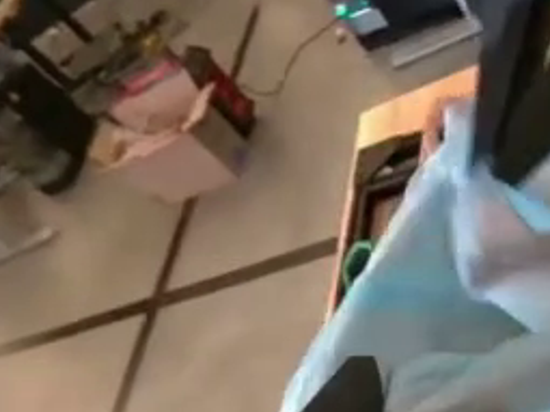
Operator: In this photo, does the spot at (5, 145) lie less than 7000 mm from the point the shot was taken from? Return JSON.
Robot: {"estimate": true}
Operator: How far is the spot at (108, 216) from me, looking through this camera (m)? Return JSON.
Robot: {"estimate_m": 3.342}
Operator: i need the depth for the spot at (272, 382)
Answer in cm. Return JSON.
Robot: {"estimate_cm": 193.5}
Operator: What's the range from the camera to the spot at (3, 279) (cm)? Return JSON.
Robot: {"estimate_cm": 365.0}
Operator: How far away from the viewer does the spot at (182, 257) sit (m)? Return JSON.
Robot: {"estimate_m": 2.693}
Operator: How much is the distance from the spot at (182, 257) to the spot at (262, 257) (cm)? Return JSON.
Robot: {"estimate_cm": 45.6}
